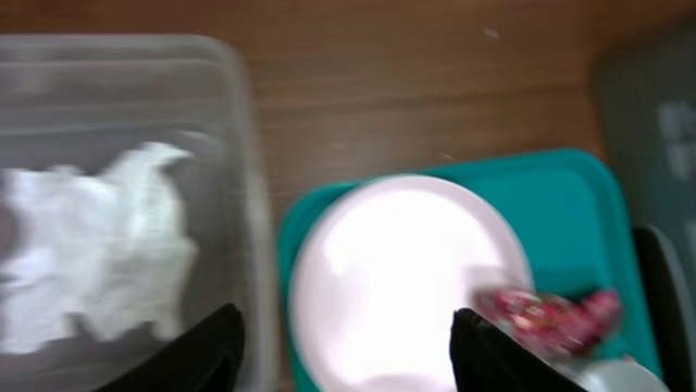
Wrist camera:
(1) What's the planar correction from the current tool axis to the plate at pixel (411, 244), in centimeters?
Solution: right by 5.0 cm; down by 8.6 cm
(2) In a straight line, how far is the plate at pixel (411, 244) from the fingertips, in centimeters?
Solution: 19.3 cm
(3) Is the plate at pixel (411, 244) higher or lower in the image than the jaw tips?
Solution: higher
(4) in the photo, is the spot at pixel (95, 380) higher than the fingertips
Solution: no
